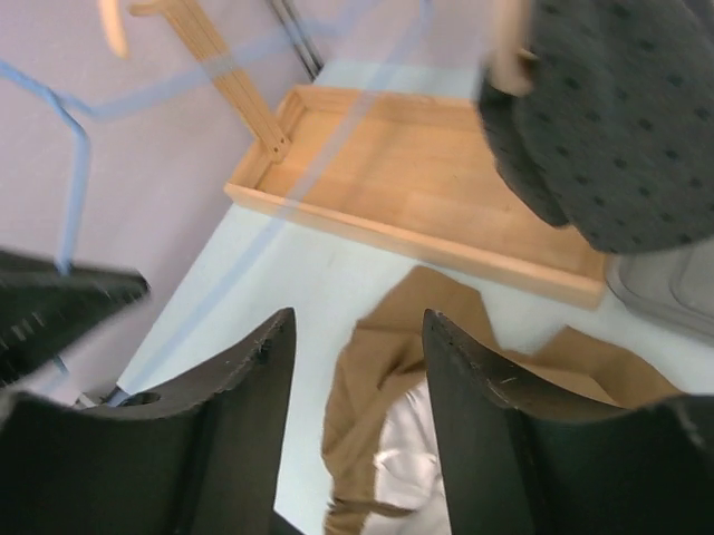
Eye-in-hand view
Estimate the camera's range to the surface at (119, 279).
24.3cm
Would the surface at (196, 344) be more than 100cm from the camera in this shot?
no
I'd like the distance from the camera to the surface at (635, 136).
20.6cm
